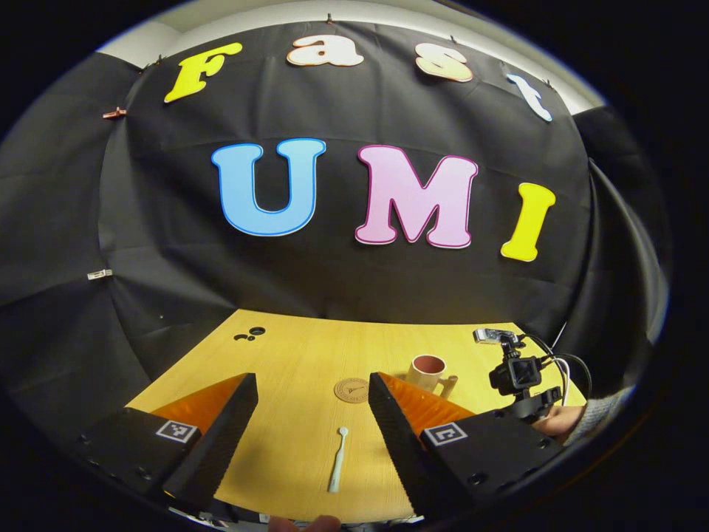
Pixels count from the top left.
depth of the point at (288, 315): 795 millimeters
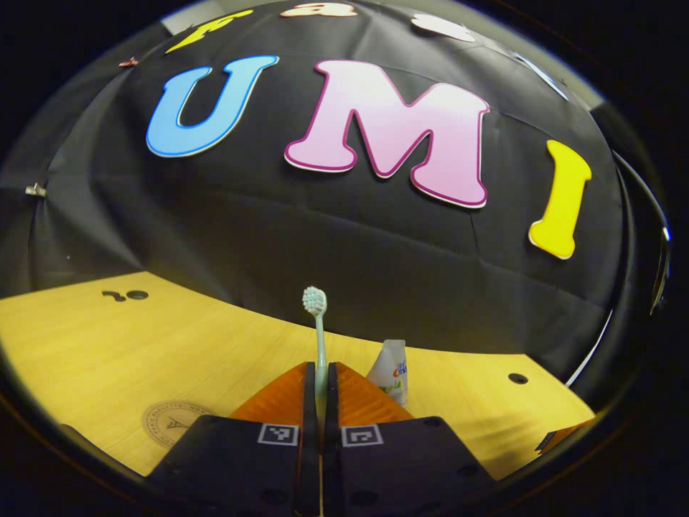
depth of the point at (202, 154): 343 millimeters
